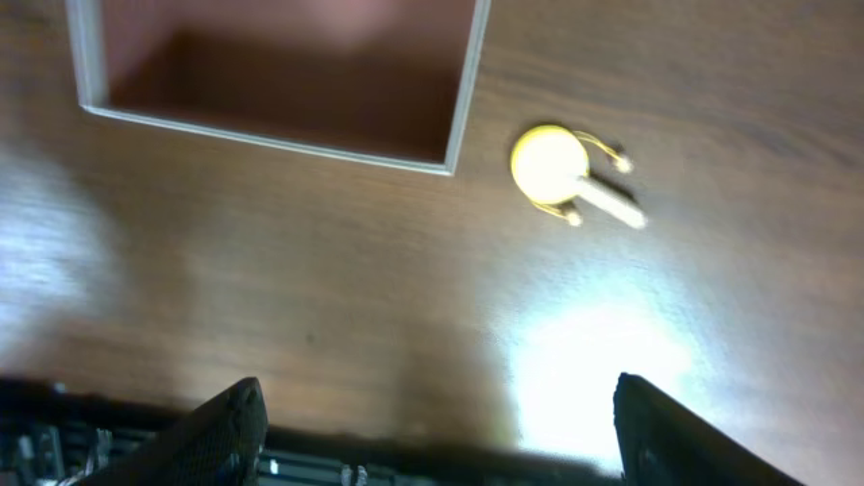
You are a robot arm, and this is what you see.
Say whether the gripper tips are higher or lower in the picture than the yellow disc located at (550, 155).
lower
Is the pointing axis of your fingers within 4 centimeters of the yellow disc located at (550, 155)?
no
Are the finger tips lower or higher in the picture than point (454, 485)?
higher
